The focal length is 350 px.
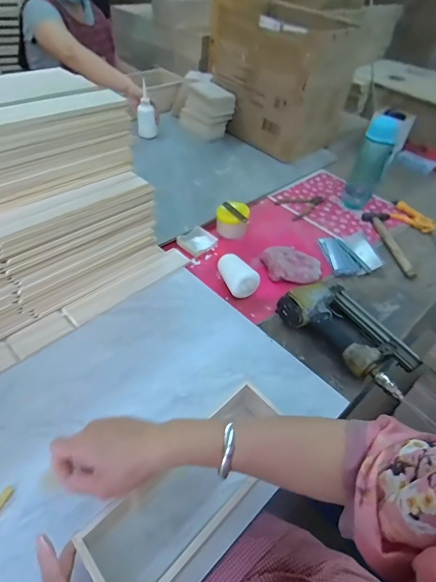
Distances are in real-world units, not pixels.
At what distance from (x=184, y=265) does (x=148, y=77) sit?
99.1 cm

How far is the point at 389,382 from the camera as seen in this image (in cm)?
57.0

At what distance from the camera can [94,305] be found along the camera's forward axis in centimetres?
65.8

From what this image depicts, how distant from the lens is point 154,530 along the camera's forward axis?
1.452ft

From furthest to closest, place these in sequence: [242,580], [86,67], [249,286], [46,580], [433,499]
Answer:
[86,67] > [249,286] > [242,580] > [46,580] > [433,499]

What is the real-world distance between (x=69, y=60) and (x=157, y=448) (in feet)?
4.149

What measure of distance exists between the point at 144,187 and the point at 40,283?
0.816 ft

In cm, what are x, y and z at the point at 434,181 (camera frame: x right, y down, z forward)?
(73.9, -37.4, 120.1)

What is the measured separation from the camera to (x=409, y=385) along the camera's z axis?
0.660m

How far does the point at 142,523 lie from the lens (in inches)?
17.53

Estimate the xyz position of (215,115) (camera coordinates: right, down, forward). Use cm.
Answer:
(-0.7, -56.9, 114.1)

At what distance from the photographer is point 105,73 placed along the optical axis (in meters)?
1.122

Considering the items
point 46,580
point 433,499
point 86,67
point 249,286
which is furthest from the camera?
point 86,67

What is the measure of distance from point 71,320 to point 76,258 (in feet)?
0.368

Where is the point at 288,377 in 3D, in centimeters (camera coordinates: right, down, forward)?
(11.8, 14.4, 59.0)

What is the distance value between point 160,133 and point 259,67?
1.233 feet

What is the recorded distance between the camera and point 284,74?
100.2cm

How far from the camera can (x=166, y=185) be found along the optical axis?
101.3cm

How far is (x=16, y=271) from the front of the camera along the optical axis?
55.4 cm

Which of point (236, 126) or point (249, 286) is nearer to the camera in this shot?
point (249, 286)

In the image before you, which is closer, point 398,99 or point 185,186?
point 185,186

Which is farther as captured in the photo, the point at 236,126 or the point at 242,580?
the point at 236,126

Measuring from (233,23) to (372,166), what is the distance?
593 mm
